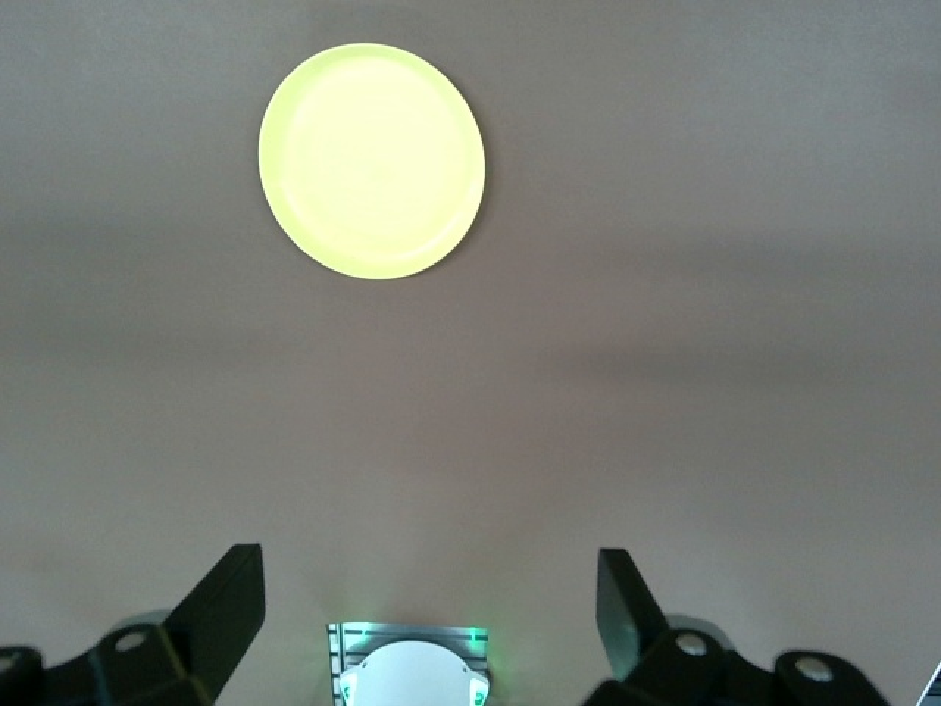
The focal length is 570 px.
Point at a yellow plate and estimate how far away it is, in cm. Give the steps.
Location: (371, 146)
Edges: (371, 44), (371, 278)
Size in the image = 278 - 44 = 234 px
Actual size: about 18.6 cm
Depth = focal length * actual size / size in the image = 570 * 18.6 / 234 = 45.3 cm
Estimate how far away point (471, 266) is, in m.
0.513
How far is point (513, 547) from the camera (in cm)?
63.5
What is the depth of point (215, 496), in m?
0.612
